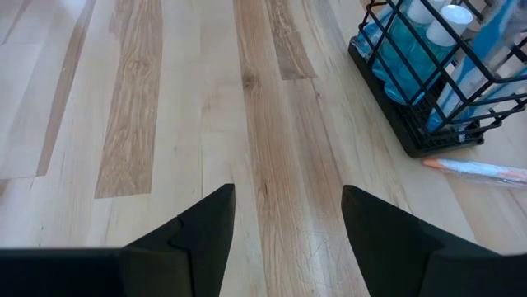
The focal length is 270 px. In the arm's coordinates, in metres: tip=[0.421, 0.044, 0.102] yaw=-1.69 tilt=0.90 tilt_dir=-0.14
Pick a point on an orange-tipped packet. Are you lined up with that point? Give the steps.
Orange-tipped packet: at (477, 172)
Where the gripper would land if lowered straight down: (272, 248)
Gap right in the image ≈ 0.187 m
Gap up in the image ≈ 0.066 m
Image right, in the arm's axes = (cos(yaw), sin(yaw)) = (cos(-1.69), sin(-1.69)) = (-0.119, -0.993)
Image up, in the arm's axes = (-sin(yaw), cos(yaw)) = (0.993, -0.119)
Move = gap right × image right + gap up × image up = 0.187 × (-0.119, -0.993) + 0.066 × (0.993, -0.119) = (0.043, -0.194) m
Target = tip + move = (0.421, 0.044) + (0.043, -0.194) = (0.464, -0.150) m
Distance to move = √(0.043² + (-0.194)²) = 0.199 m
Lined up (within 0.02 m)? 0.199 ≥ 0.02, so no
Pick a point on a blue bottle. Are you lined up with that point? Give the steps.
Blue bottle: at (409, 57)
Where the gripper would land if lowered straight down: (272, 248)
Gap right in the image ≈ 0.117 m
Gap up in the image ≈ 0.147 m
Image right, in the arm's axes = (cos(yaw), sin(yaw)) = (cos(-1.69), sin(-1.69)) = (-0.119, -0.993)
Image up, in the arm's axes = (-sin(yaw), cos(yaw)) = (0.993, -0.119)
Move = gap right × image right + gap up × image up = 0.117 × (-0.119, -0.993) + 0.147 × (0.993, -0.119) = (0.132, -0.134) m
Target = tip + move = (0.421, 0.044) + (0.132, -0.134) = (0.553, -0.090) m
Distance to move = √(0.132² + (-0.134)²) = 0.188 m
Lined up (within 0.02 m)? 0.188 ≥ 0.02, so no
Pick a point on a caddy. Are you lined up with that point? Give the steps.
Caddy: at (416, 128)
Where the gripper would land if lowered straight down: (272, 248)
Gap right in the image ≈ 0.134 m
Gap up in the image ≈ 0.105 m
Image right, in the arm's axes = (cos(yaw), sin(yaw)) = (cos(-1.69), sin(-1.69)) = (-0.119, -0.993)
Image up, in the arm's axes = (-sin(yaw), cos(yaw)) = (0.993, -0.119)
Move = gap right × image right + gap up × image up = 0.134 × (-0.119, -0.993) + 0.105 × (0.993, -0.119) = (0.088, -0.146) m
Target = tip + move = (0.421, 0.044) + (0.088, -0.146) = (0.509, -0.102) m
Distance to move = √(0.088² + (-0.146)²) = 0.170 m
Lined up (within 0.02 m)? 0.170 ≥ 0.02, so no
